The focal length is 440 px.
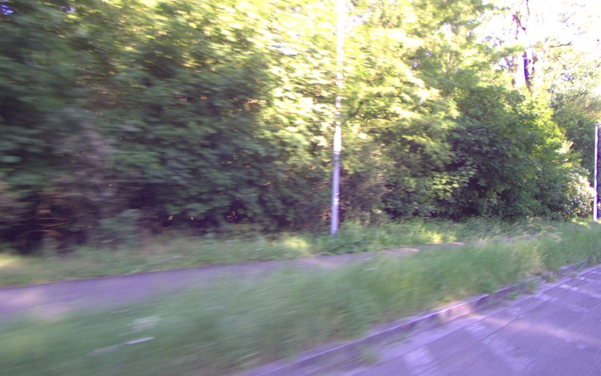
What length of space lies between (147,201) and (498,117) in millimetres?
13661

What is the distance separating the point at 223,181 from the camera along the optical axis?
1011 centimetres

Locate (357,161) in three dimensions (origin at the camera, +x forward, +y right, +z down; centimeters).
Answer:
(1398, 177, -78)

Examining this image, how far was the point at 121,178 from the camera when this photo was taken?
818cm

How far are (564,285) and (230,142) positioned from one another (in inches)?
286

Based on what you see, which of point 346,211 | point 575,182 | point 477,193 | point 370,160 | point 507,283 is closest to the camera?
point 507,283

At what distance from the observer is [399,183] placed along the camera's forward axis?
16.7 metres

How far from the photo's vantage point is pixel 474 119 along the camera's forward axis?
1810 cm

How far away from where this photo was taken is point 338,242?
38.6 ft

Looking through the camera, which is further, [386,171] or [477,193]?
[477,193]

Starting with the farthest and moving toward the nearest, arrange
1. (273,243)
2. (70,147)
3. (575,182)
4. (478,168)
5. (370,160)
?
(575,182), (478,168), (370,160), (273,243), (70,147)

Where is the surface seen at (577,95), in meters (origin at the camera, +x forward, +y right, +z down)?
(48.89, 28.80, -9.27)

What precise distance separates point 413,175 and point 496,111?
5.18 meters

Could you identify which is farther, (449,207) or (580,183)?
(580,183)

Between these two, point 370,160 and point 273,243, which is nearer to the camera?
point 273,243

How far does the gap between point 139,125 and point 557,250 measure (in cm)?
1012

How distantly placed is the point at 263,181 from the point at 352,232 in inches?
122

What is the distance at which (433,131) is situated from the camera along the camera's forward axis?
17921mm

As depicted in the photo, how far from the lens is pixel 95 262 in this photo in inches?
297

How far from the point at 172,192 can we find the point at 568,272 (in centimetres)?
955

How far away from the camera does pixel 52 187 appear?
8.36 meters

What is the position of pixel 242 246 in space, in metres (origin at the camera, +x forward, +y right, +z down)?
(9.71, -1.32, 1.25)

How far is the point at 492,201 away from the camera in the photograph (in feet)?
74.0
